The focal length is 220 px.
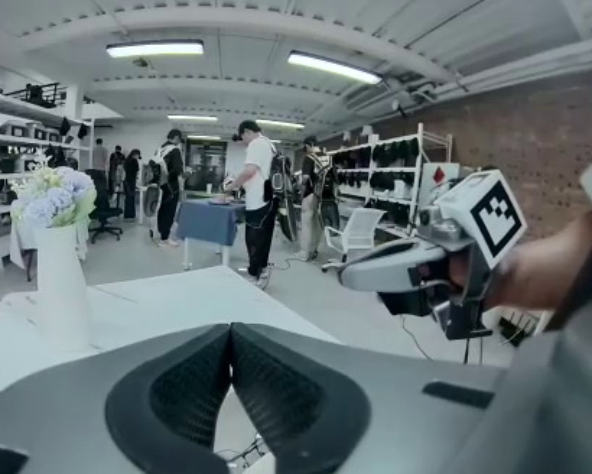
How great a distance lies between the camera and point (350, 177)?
422.9 centimetres

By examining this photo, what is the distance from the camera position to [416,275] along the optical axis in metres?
0.197

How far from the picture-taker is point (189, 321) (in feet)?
1.433

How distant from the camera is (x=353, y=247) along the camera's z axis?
261.3cm

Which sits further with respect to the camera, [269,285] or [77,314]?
[269,285]

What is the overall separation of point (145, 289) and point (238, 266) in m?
2.006

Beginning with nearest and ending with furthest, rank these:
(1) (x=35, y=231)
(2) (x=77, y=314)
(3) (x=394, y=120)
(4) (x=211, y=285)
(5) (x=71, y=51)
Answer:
(1) (x=35, y=231), (2) (x=77, y=314), (4) (x=211, y=285), (5) (x=71, y=51), (3) (x=394, y=120)

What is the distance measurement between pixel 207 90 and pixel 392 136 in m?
3.625

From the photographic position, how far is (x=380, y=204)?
3.448m

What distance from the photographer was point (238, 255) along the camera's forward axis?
283.2cm

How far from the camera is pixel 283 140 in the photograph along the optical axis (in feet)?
15.328

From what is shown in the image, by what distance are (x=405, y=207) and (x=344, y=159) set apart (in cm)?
191.8

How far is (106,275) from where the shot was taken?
1621 mm

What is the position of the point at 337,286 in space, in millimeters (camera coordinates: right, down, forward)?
(476, 562, 2535)

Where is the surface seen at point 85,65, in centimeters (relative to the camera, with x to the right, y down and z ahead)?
(-316.1, -284.7, 177.8)

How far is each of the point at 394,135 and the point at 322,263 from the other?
271.8cm

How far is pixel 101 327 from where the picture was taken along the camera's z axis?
0.317 m

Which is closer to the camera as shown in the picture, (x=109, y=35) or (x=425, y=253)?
(x=425, y=253)

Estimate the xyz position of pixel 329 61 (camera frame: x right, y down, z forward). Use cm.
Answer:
(51.9, -199.0, 215.5)

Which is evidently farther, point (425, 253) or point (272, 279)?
point (272, 279)

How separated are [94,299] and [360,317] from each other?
2022mm

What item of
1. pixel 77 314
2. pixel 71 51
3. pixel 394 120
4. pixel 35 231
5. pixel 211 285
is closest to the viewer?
pixel 35 231

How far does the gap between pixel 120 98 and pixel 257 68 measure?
305.0 cm
